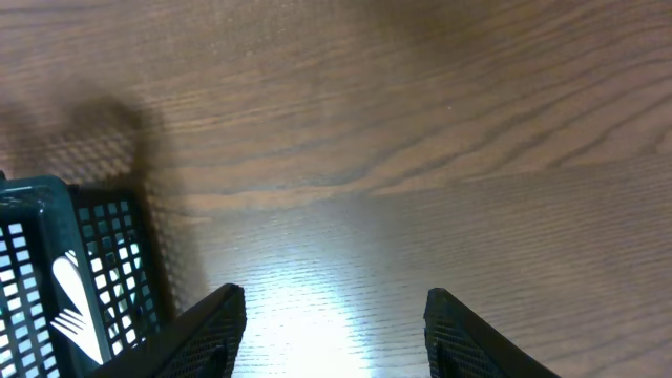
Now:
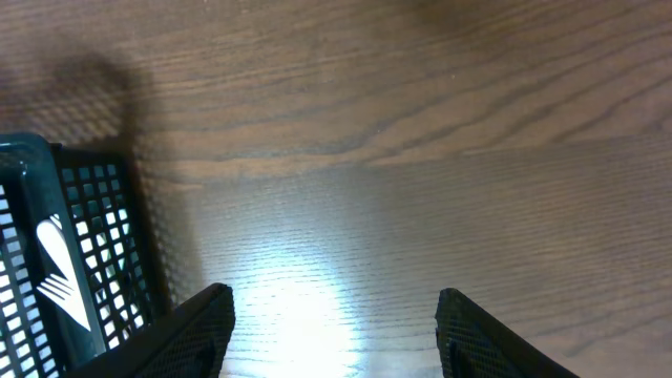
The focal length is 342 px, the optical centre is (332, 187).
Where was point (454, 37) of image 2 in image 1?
[448, 71]
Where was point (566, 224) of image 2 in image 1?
[569, 247]
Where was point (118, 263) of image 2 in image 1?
[130, 297]
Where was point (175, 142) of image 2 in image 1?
[185, 177]
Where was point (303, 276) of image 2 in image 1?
[311, 305]
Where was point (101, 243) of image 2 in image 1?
[114, 278]
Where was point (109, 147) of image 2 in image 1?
[122, 184]
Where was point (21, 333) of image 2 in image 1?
[34, 369]
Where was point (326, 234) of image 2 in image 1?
[331, 263]
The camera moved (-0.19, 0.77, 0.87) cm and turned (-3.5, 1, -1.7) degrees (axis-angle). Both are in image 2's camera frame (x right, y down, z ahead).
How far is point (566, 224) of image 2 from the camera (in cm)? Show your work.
In image 1: (569, 247)
Lens distortion: small
Corrected for the turn = (569, 247) rotated by (3.5, -1, 1.7) degrees = (557, 232)
Disparity in x = 557 - 566 = -9 px, too small to triangulate
Estimated depth ~ 26.7 cm
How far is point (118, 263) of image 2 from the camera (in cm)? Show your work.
In image 1: (130, 297)
Lens distortion: small
Corrected for the turn = (130, 297) rotated by (3.5, -1, 1.7) degrees = (123, 269)
Disparity in y = 269 - 263 = 6 px, too small to triangulate
Estimated depth ~ 25.9 cm
